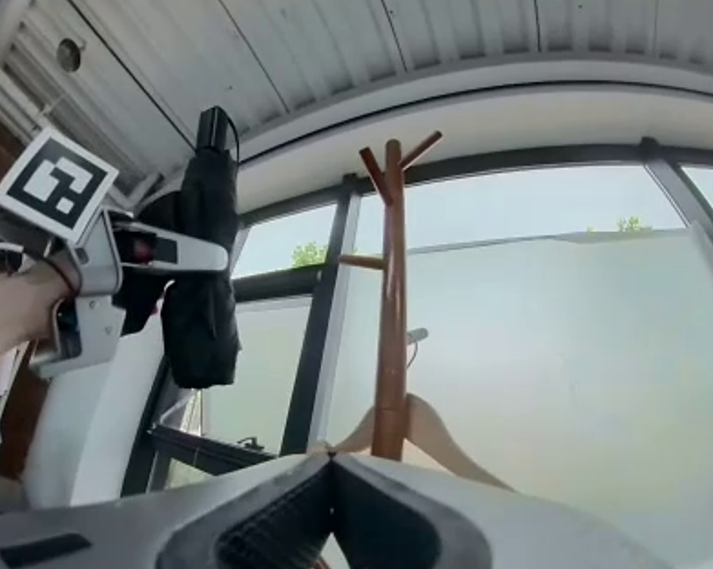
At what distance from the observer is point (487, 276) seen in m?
1.01

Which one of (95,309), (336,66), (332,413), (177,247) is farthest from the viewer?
(336,66)

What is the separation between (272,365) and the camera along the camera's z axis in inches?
48.01

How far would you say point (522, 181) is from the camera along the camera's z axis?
1292 millimetres

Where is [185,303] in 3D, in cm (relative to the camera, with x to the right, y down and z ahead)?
(-15.3, 1.4, 21.9)

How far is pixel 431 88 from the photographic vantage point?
1.27m

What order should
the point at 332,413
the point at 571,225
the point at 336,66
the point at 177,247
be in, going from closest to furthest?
the point at 177,247 < the point at 332,413 < the point at 571,225 < the point at 336,66

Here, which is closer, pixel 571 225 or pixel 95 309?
pixel 95 309

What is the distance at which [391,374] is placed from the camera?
263 millimetres

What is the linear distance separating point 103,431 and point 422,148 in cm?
159.6

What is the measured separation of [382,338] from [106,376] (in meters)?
1.40

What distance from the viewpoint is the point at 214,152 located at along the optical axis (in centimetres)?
27.0

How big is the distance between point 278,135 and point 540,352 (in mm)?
1722

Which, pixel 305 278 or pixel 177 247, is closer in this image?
pixel 177 247

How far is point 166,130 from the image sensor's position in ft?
5.76

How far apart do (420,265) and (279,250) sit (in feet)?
2.96

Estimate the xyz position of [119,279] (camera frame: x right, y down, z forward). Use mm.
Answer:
(-161, -8, 150)

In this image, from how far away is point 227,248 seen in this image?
0.846 ft

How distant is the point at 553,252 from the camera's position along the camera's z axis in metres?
0.96

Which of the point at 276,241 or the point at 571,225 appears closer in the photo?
the point at 571,225

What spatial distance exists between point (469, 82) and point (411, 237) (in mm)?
856

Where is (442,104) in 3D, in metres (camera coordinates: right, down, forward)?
(0.428, -0.890, 1.248)

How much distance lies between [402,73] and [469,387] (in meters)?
1.60
